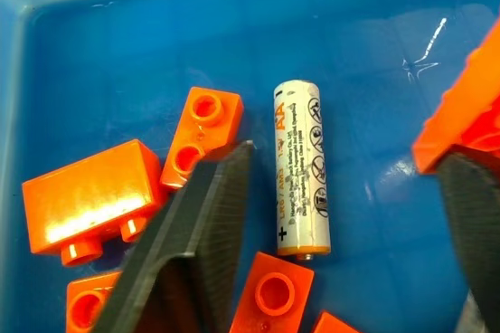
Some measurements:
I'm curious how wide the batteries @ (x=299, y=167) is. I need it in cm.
1.4
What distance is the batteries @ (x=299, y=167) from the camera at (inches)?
4.1
